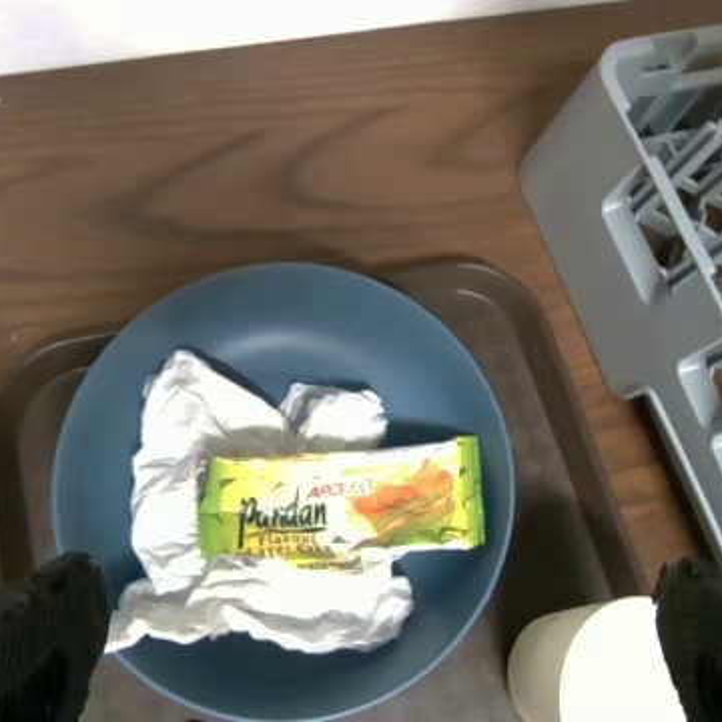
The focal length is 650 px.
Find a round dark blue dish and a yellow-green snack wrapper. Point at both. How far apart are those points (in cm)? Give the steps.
Round dark blue dish: pixel (293, 321), depth ≈ 33.5 cm
Yellow-green snack wrapper: pixel (307, 510), depth ≈ 30.5 cm
Gap across the image ≈ 9.1 cm
Depth gap = 33.5 - 30.5 = 3.0 cm
Distance = √(gap across the image² + depth gap²) = √(9.1² + 3.0²) = 9.6 cm
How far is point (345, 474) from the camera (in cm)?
30.6
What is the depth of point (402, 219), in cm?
39.7
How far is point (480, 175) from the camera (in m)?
0.419
